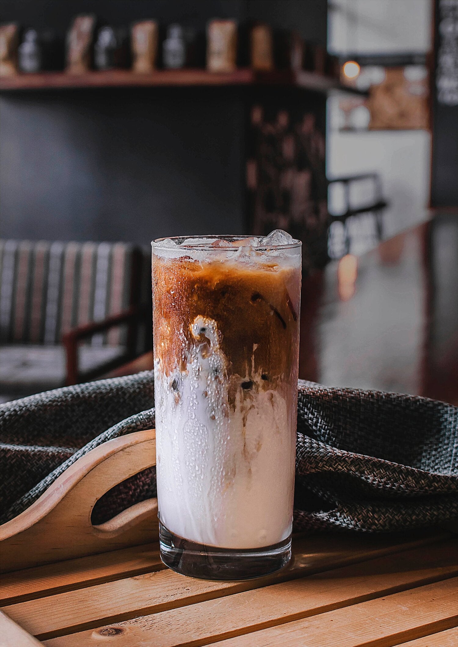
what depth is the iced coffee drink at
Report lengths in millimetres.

476 mm

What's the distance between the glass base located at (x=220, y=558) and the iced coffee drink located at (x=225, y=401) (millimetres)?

70 mm

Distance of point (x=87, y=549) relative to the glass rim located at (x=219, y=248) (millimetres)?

154 mm

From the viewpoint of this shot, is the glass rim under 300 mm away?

No

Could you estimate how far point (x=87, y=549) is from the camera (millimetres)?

510 mm

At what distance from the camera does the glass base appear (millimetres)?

485 mm

